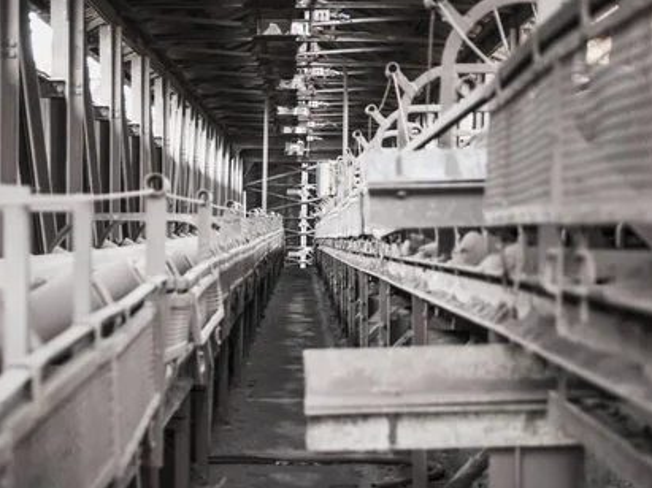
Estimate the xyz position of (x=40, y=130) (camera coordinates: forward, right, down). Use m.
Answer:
(7.81, -2.44, -0.97)

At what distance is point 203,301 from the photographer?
227 inches

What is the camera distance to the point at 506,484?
3.19 meters

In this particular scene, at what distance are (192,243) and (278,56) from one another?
780 cm

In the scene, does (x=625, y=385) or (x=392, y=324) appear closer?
(x=625, y=385)

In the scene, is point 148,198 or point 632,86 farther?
point 148,198

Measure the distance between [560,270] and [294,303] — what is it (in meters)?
19.8

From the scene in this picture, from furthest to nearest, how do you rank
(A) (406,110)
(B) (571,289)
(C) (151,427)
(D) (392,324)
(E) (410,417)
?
(D) (392,324) → (A) (406,110) → (C) (151,427) → (E) (410,417) → (B) (571,289)

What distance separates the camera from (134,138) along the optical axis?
534 inches

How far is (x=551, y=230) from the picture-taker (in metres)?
2.78

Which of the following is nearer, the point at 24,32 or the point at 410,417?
the point at 410,417

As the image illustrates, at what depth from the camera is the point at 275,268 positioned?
78.2ft

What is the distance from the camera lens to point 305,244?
3098 cm

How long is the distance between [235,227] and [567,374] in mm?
7557

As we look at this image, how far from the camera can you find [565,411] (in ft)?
9.76

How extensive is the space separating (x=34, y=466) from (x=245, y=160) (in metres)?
30.1

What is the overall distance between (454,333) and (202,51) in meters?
9.88

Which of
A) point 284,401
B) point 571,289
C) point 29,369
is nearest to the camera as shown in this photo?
point 29,369

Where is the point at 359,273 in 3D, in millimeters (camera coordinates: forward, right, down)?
(12163, 440, 388)

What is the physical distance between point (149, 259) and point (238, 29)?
1037cm

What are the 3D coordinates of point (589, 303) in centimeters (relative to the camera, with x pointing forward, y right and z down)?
(261, 74, 17)

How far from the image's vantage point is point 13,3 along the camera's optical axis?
732 centimetres

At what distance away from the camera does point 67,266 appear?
4005mm
